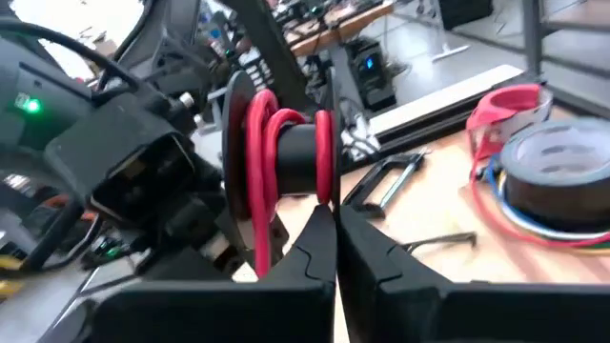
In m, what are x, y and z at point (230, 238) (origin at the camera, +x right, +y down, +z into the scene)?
(-0.040, 0.038, 0.168)

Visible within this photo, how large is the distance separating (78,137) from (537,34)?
212.6cm

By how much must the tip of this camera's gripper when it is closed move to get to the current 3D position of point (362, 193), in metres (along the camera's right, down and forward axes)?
(0.085, 0.022, 0.393)

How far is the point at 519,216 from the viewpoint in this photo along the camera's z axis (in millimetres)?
343

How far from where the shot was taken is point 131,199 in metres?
0.147

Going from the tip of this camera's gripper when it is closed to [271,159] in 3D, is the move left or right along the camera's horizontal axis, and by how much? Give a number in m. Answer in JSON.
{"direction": "left", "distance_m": 0.022}

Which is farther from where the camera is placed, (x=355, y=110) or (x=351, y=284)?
(x=355, y=110)

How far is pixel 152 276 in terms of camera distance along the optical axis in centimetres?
14.6

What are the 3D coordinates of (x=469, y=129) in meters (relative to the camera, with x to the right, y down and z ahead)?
(0.242, -0.058, 0.448)

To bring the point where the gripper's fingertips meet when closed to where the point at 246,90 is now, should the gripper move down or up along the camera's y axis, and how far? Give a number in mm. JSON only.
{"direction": "up", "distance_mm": 48}

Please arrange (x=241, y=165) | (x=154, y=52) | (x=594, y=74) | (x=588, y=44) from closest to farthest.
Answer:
(x=241, y=165) → (x=154, y=52) → (x=594, y=74) → (x=588, y=44)

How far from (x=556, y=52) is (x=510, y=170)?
244.1 cm

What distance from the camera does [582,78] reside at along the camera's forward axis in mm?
1760

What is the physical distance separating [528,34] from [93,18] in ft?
15.245

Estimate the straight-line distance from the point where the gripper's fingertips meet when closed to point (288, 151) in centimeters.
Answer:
3.0

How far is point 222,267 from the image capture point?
0.180m

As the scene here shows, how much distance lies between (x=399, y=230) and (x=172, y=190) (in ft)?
1.097

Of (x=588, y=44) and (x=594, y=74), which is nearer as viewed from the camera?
(x=594, y=74)

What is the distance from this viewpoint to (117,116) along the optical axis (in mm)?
141

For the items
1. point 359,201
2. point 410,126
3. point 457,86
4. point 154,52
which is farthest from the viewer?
point 457,86

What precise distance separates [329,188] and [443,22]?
414.1 centimetres

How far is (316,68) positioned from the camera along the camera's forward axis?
236.1cm

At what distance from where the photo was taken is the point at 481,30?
10.266 ft

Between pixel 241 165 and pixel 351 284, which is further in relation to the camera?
pixel 241 165

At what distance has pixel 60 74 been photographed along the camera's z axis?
0.183 m

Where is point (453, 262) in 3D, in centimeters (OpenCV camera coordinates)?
(17.0, 10.6, 35.0)

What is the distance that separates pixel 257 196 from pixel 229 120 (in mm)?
28
